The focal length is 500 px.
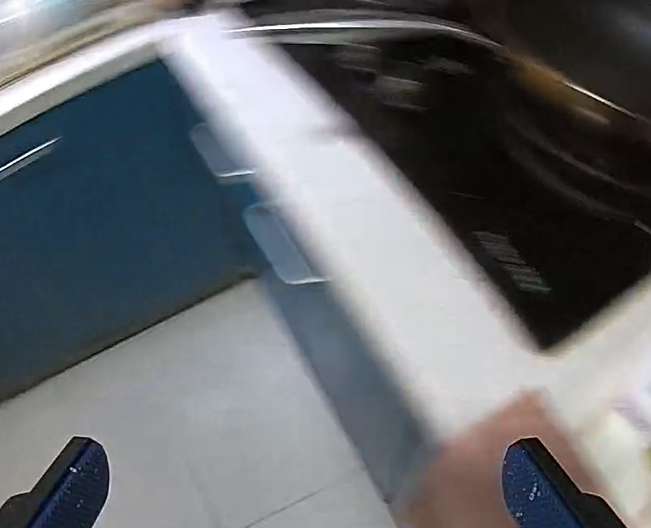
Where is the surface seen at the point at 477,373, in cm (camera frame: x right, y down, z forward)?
(11.2, 7.9, 34.7)

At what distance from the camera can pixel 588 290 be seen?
378 millimetres

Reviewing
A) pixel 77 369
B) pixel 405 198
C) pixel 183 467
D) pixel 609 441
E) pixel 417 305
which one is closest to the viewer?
pixel 609 441

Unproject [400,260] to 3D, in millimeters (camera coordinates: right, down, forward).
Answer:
(63, -3, 413)

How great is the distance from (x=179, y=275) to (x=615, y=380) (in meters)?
1.017

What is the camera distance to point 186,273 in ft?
3.842

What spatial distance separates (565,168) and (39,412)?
1322 mm

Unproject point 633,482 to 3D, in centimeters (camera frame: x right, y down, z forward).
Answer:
(22.2, 15.0, 27.9)

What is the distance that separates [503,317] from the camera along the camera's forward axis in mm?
372

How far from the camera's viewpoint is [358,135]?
508 millimetres

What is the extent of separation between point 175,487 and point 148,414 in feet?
0.667

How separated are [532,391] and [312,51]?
503mm

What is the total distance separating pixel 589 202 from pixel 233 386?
94.6cm

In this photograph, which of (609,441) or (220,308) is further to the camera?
(220,308)

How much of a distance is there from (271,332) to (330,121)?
80.2 centimetres

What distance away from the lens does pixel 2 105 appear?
0.658m

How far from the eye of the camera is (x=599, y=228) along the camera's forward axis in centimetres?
41.5

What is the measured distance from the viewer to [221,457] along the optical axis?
3.482 feet

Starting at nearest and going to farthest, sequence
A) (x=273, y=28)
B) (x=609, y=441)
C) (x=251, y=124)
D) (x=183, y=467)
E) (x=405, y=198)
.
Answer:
(x=609, y=441)
(x=405, y=198)
(x=251, y=124)
(x=273, y=28)
(x=183, y=467)

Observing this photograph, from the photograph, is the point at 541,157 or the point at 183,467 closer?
the point at 541,157

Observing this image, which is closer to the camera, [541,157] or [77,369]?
[541,157]

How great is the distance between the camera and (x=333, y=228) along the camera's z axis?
43.9 cm

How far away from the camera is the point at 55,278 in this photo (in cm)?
94.9
